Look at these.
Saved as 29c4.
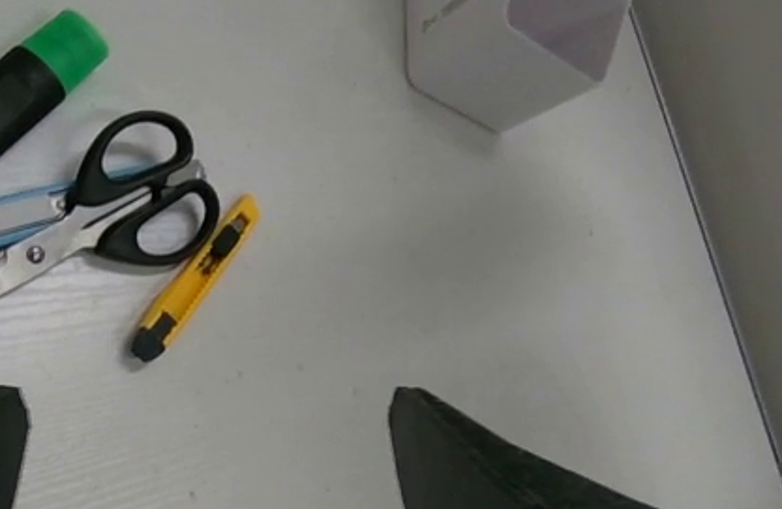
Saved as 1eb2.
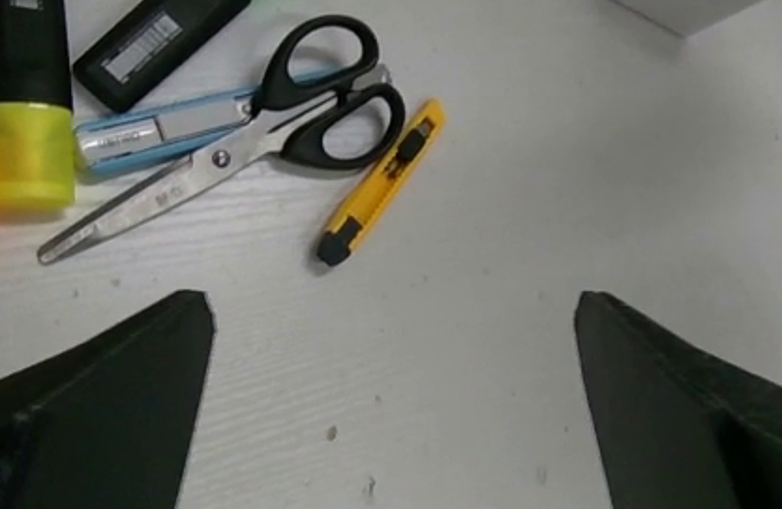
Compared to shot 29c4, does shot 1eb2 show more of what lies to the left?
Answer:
Yes
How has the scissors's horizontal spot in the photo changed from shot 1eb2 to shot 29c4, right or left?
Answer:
Left
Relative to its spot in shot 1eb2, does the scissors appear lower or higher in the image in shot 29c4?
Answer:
Lower
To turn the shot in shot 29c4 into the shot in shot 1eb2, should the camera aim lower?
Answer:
Yes
